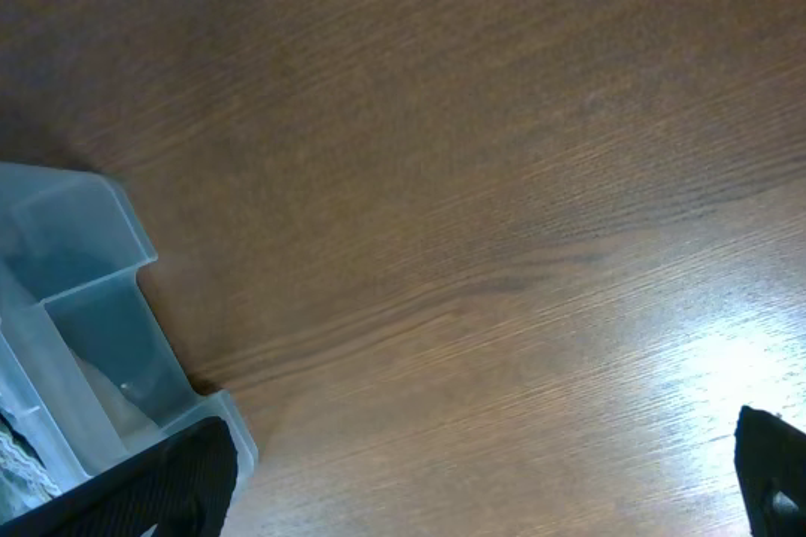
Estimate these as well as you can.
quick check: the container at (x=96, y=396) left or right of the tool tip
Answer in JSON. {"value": "left"}
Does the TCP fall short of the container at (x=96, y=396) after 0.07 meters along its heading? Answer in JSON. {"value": true}
